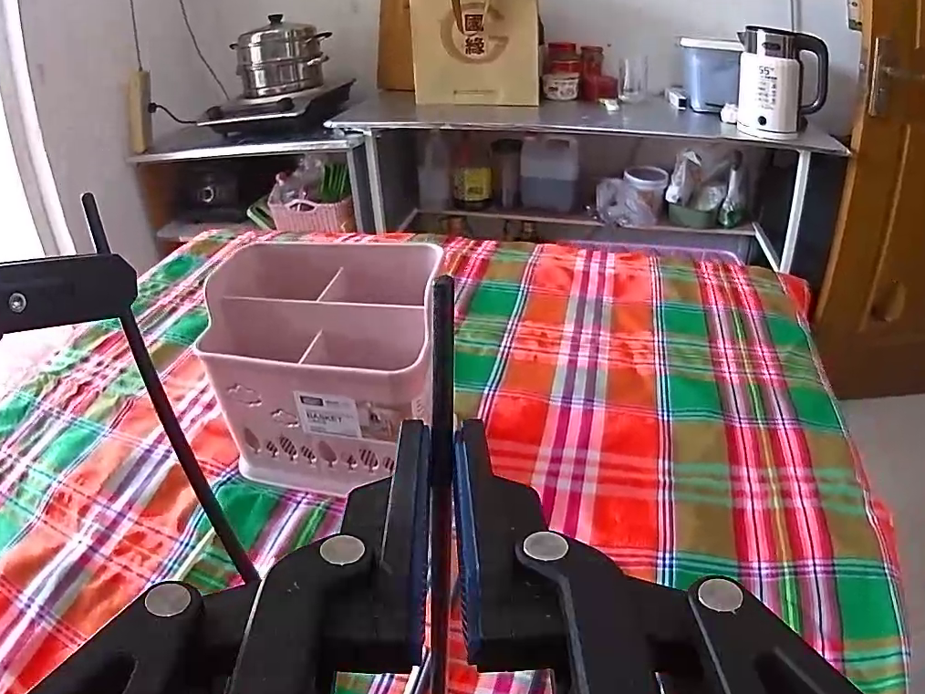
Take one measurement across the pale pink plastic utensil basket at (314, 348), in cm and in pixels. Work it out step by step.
Real span ~ 17.0 cm
Opposite edges: (302, 489), (324, 243)
Span in the image = sqrt((324 - 302)**2 + (489 - 243)**2) = 247 px
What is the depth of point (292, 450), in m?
0.358
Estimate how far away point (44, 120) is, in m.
1.129
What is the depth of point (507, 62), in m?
1.281
